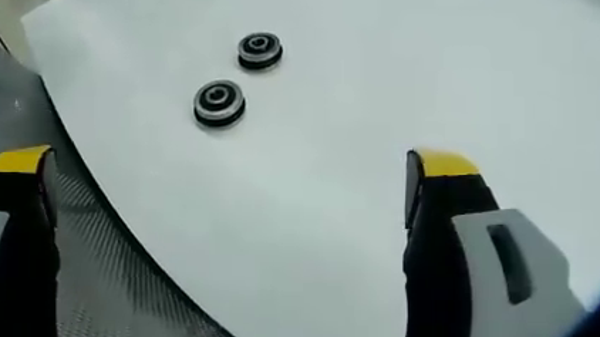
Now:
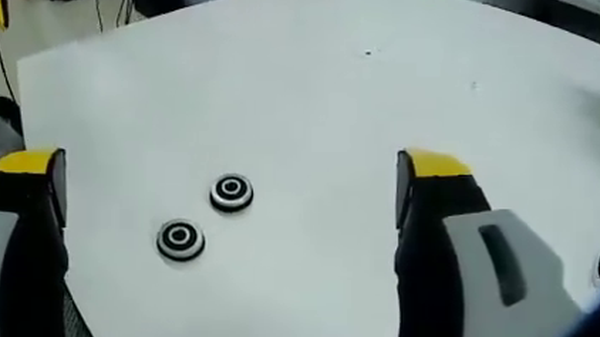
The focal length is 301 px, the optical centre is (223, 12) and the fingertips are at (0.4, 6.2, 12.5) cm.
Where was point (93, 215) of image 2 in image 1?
[120, 108]
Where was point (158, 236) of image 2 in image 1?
[194, 103]
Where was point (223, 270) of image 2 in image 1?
[264, 136]
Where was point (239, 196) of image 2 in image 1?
[268, 50]
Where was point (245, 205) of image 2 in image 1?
[275, 58]
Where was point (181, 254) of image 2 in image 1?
[221, 115]
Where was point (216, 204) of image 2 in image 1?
[246, 63]
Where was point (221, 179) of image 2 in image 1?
[246, 39]
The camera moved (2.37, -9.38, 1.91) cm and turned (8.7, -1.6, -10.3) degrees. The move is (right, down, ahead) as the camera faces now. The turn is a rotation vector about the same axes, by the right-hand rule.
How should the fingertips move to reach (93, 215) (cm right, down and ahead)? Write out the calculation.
Same point in image 1: (120, 108)
Lens distortion: too large to triangulate
Depth by eye ≈ 24.0 cm
Right of the camera ≈ -13.6 cm
Down from the camera ≈ 21.2 cm
Offset = (right, down, depth) - fingertips = (-13.6, 21.2, 24.0) - (0.4, 6.2, 12.5) = (-14.0, 15.0, 11.5) cm
Between the fingers? no
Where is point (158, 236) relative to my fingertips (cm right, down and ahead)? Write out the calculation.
Same point in image 1: (194, 103)
Lens distortion: too large to triangulate
Depth by eye ≈ 20.9 cm
Right of the camera ≈ -5.8 cm
Down from the camera ≈ 20.0 cm
Offset = (right, down, depth) - fingertips = (-5.8, 20.0, 20.9) - (0.4, 6.2, 12.5) = (-6.2, 13.8, 8.4) cm
Between the fingers? no
